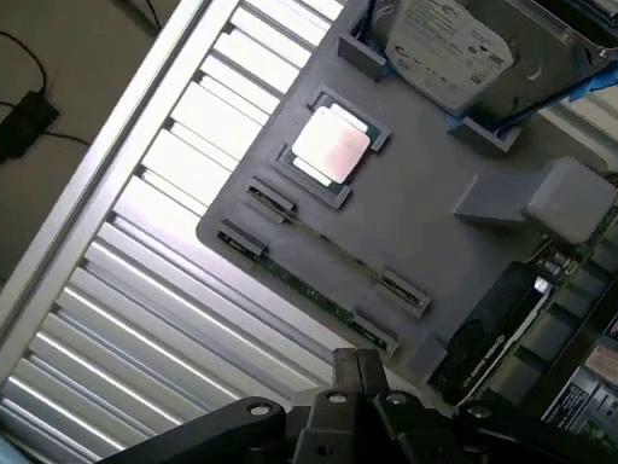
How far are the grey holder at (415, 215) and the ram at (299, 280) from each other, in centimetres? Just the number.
9.3

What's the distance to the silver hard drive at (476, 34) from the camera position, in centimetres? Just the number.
21.4

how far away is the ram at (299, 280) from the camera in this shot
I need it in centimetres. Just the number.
33.7

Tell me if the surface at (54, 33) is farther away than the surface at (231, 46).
Yes

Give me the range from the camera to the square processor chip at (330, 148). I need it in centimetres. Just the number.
31.6

